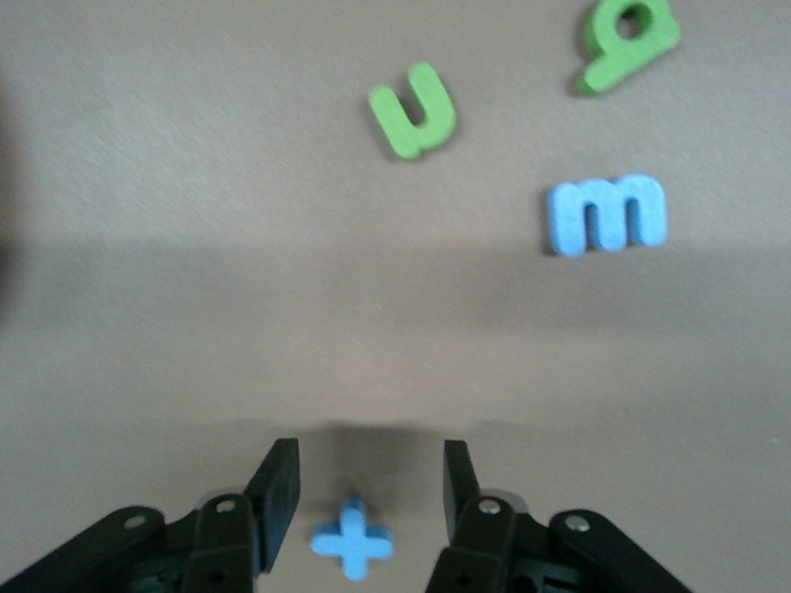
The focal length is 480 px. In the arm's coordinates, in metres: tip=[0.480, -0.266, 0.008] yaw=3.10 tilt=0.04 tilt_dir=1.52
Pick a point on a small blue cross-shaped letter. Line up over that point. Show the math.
Small blue cross-shaped letter: pixel (350, 540)
Where the gripper would land: (371, 463)
Error right in the picture ≈ -0.008 m
Error up in the picture ≈ -0.026 m
Picture right, in the arm's axes = (cos(yaw), sin(yaw)) = (cos(3.10), sin(3.10)) = (-0.999, 0.042)
Picture up, in the arm's axes = (-sin(yaw), cos(yaw)) = (-0.042, -0.999)
Move = error right × picture right + error up × picture up = -0.008 × (-0.999, 0.042) + (-0.026) × (-0.042, -0.999) = (0.009, 0.026) m
Target = tip + move = (0.480, -0.266) + (0.009, 0.026) = (0.489, -0.240) m
Length of the move = √(0.009² + 0.026²) = 0.028 m
Lined up before moving (within 0.02 m)? 0.028 ≥ 0.02, so no
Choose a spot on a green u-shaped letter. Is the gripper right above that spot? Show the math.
Green u-shaped letter: pixel (410, 138)
Where the gripper would land: (371, 463)
Error right in the picture ≈ 0.017 m
Error up in the picture ≈ 0.115 m
Picture right, in the arm's axes = (cos(yaw), sin(yaw)) = (cos(3.10), sin(3.10)) = (-0.999, 0.042)
Picture up, in the arm's axes = (-sin(yaw), cos(yaw)) = (-0.042, -0.999)
Move = error right × picture right + error up × picture up = 0.017 × (-0.999, 0.042) + 0.115 × (-0.042, -0.999) = (-0.022, -0.114) m
Target = tip + move = (0.480, -0.266) + (-0.022, -0.114) = (0.458, -0.380) m
Length of the move = √((-0.022)² + (-0.114)²) = 0.116 m
Lined up (within 0.02 m)? 0.116 ≥ 0.02, so no
